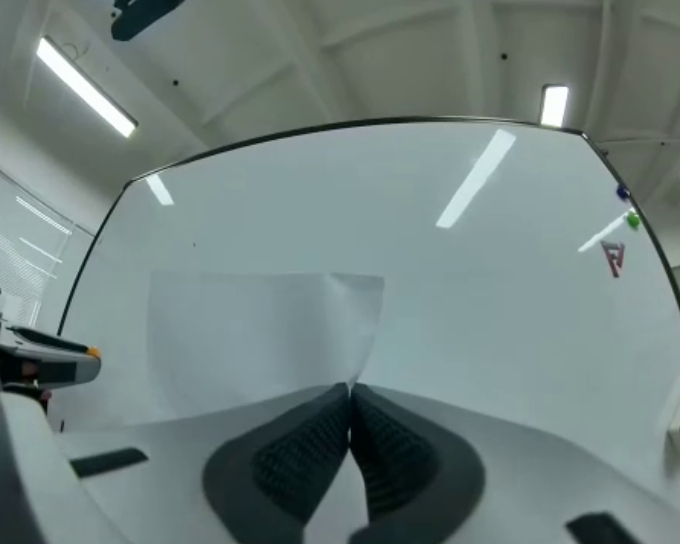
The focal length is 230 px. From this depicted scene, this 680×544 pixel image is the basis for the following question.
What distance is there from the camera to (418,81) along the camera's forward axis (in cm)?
199.3

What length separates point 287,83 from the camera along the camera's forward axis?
6.700ft

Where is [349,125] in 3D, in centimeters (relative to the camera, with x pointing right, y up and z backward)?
(1.9, 30.9, -43.6)

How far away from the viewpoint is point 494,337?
0.683 ft

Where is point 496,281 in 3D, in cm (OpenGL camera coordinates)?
(18.1, -1.1, -23.5)

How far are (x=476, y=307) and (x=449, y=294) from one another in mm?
33

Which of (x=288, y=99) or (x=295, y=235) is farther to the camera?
(x=288, y=99)

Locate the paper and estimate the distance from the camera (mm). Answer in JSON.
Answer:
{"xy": [255, 337], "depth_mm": 202}

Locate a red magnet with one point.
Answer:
[612,258]

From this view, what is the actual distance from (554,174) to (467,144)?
6.62 inches

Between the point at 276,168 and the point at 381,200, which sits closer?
the point at 381,200

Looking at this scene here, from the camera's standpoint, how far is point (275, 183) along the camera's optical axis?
0.377 meters

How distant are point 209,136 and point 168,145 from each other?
621 millimetres

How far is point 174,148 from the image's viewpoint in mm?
2458

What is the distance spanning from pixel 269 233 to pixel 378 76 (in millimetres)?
2687

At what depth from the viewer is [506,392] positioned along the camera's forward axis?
0.596 feet

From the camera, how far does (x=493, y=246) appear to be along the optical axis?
0.256m

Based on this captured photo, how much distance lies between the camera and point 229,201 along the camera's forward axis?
1.245 feet

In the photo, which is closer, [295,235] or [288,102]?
[295,235]
